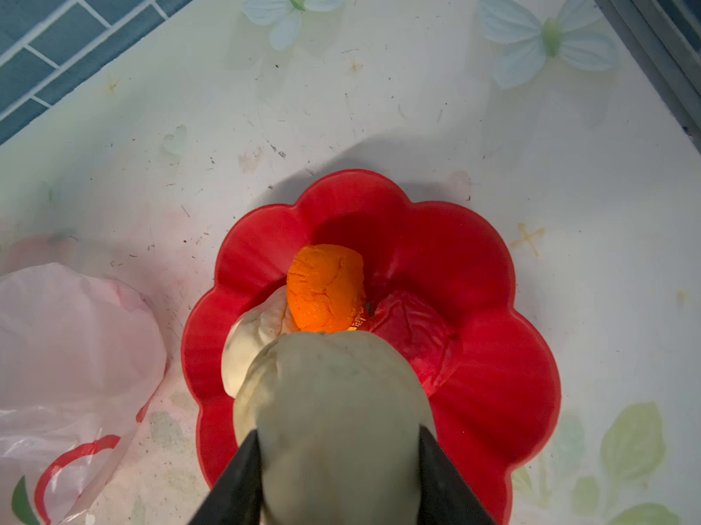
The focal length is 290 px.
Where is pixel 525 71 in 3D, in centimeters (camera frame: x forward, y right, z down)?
(25.6, 14.2, -14.6)

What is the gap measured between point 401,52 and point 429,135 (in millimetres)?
84

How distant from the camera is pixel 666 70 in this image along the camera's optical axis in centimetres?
24.1

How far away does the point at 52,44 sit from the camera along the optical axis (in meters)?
0.361

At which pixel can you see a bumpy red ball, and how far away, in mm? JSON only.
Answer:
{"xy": [412, 332], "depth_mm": 182}

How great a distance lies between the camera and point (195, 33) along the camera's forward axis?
0.347m

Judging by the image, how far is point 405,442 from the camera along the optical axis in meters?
0.080

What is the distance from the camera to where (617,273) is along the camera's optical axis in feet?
0.718

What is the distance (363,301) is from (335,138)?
0.158 meters

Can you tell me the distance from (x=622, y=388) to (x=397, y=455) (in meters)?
0.216

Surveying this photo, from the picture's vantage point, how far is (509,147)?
9.79 inches

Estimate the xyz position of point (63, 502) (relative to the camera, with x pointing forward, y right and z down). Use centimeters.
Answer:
(20.2, -21.6, 16.8)

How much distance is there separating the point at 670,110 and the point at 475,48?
0.479 feet

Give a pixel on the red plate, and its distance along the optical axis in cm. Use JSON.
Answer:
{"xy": [489, 363], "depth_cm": 20.4}

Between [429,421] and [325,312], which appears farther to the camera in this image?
[325,312]

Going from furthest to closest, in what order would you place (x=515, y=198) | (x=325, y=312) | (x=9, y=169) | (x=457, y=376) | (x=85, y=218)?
(x=9, y=169) → (x=85, y=218) → (x=515, y=198) → (x=457, y=376) → (x=325, y=312)

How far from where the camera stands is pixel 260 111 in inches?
12.18

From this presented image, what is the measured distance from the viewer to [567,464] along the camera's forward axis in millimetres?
206

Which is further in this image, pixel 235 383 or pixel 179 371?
pixel 179 371
